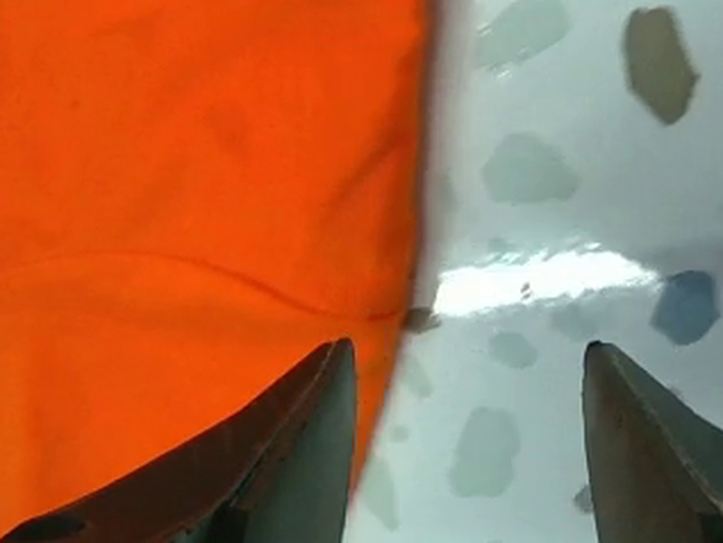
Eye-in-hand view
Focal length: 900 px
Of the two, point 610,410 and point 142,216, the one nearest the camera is point 610,410.
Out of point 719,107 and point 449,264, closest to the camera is point 719,107.
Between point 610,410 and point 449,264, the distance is eight centimetres.
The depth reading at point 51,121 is twenty-four centimetres.
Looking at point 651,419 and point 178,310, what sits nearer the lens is point 651,419.
